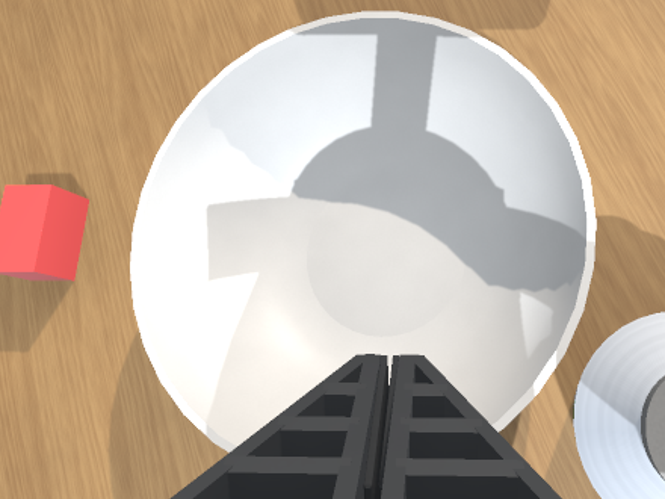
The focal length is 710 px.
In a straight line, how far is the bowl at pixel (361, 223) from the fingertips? 0.192 m
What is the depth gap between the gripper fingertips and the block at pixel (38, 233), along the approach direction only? 0.177 m
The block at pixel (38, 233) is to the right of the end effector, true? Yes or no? no
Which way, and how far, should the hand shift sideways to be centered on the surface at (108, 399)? left 0.141 m
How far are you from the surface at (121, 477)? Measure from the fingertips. 0.241 m
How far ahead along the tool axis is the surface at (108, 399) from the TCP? 0.146 m
